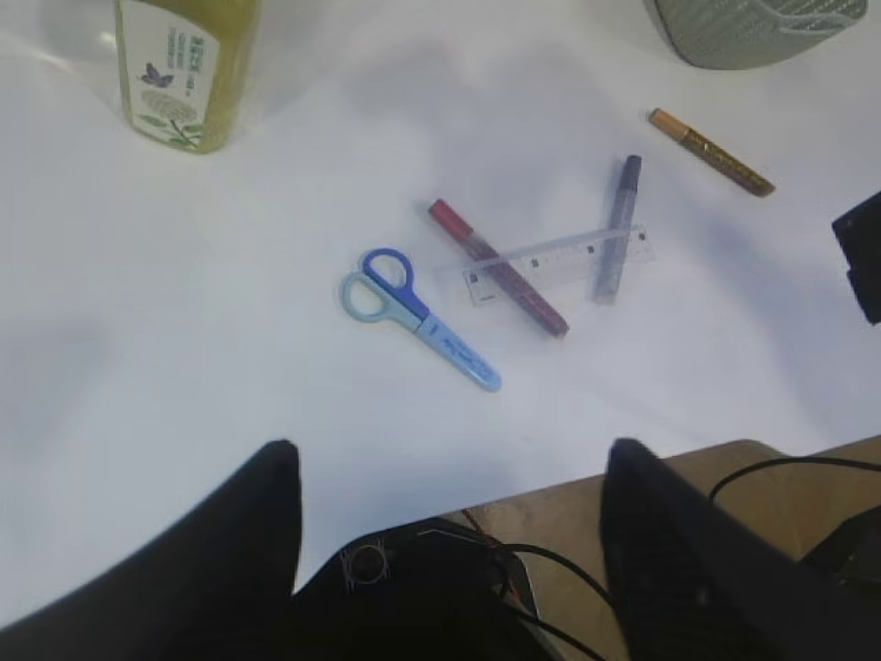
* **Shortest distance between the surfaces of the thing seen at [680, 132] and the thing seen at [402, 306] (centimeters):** 26 centimetres
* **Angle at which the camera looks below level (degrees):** 65°
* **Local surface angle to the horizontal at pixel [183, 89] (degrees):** 90°
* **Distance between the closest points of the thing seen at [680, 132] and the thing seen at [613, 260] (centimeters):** 5 centimetres
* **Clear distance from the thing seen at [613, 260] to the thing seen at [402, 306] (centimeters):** 10 centimetres
